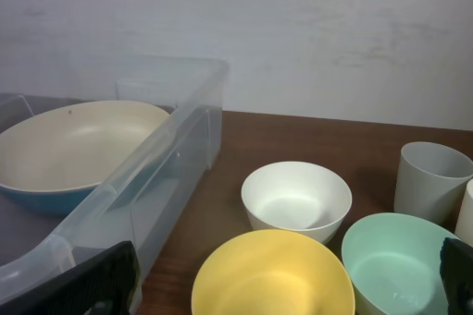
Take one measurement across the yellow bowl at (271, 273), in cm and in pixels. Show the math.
Real span ≈ 11.6 cm
Edge pixels: (198, 272), (346, 272)
Span in the image = 346 − 198 = 148 px
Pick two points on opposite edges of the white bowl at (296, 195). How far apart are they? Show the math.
Real span ≈ 11.7 cm
Edge pixels: (241, 188), (349, 209)
Span in the image = √((349 − 241)² + (209 − 188)²) = 110 px
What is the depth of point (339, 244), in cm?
32.5
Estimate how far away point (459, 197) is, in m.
0.310
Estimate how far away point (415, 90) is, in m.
0.573
